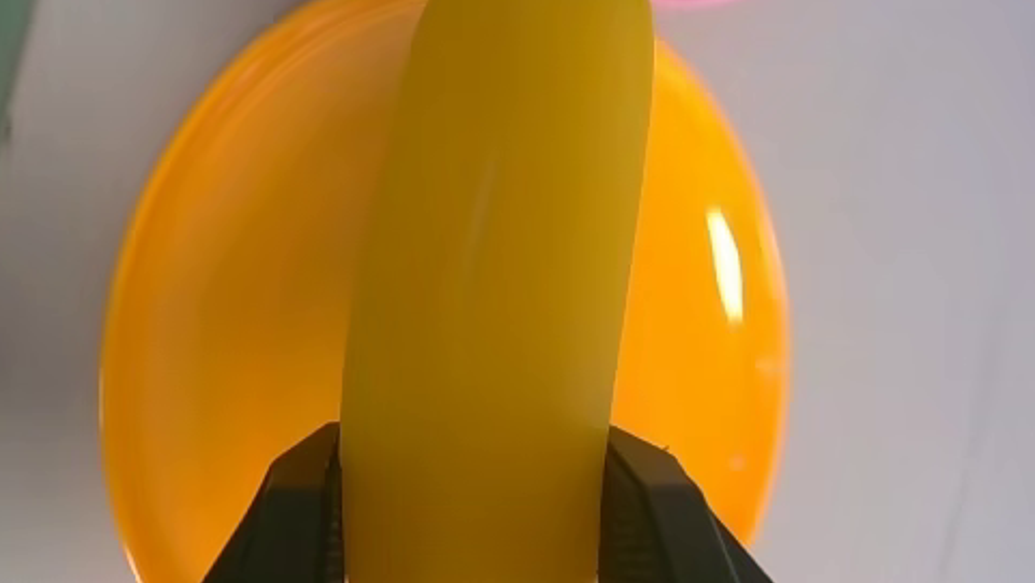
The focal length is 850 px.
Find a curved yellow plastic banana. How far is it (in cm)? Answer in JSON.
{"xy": [489, 293], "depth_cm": 10.3}
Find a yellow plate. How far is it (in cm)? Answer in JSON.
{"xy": [227, 321], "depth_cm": 18.6}
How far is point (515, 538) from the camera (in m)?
0.110
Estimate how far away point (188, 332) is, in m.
0.183
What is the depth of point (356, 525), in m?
0.117
